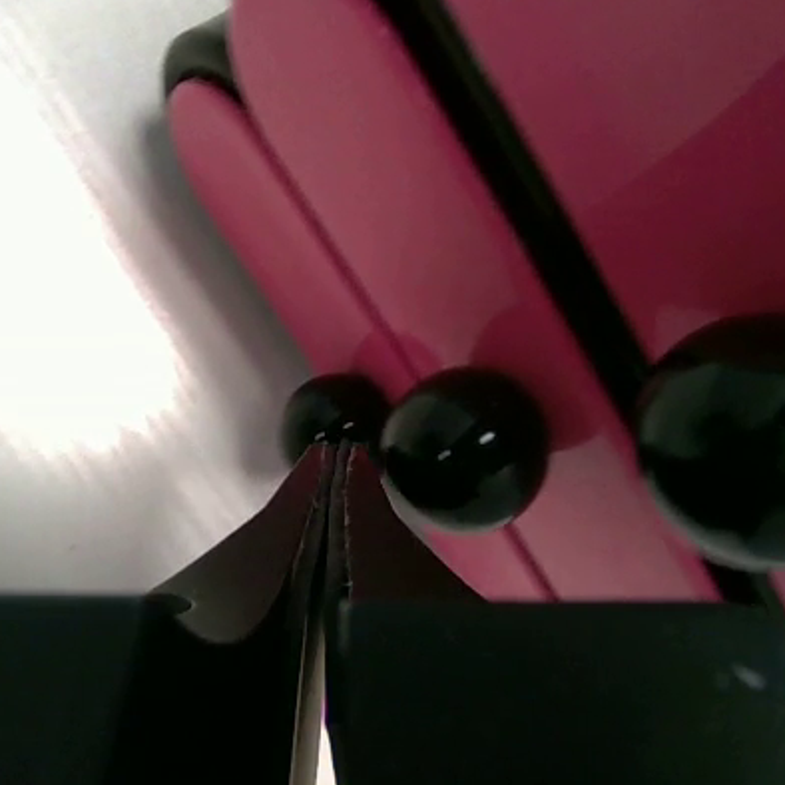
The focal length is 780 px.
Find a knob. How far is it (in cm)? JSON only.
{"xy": [774, 449], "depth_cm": 8.4}
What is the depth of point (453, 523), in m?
0.140
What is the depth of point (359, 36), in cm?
12.2
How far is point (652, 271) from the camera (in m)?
0.105
